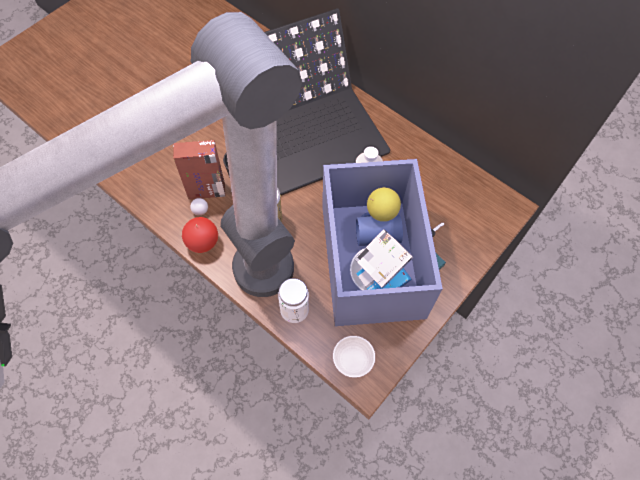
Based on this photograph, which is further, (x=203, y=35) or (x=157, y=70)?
(x=157, y=70)

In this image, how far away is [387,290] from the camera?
3.613 feet

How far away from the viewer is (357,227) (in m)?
1.338

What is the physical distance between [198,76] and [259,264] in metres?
0.466

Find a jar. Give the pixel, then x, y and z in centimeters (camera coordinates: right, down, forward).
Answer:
(293, 300), at (-5.3, 12.0, 115.3)

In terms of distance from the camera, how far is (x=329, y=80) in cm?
149.7

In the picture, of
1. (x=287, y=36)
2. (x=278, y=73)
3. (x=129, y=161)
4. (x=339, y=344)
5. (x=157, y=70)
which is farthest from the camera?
(x=157, y=70)

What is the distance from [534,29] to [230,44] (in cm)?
66.1

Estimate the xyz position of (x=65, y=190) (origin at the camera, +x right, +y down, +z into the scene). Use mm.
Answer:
(-341, -66, 778)

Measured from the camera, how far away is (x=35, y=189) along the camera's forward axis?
0.767 m

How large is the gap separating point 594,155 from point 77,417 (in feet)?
7.561

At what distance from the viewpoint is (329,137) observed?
1458 mm

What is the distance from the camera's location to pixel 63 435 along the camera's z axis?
1963mm

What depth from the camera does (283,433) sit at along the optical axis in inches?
77.73

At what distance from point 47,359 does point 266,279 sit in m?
1.240

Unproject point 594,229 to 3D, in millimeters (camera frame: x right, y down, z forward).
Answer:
(1111, -42, 2351)

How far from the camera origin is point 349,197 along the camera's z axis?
1.338 meters

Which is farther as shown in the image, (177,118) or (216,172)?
(216,172)
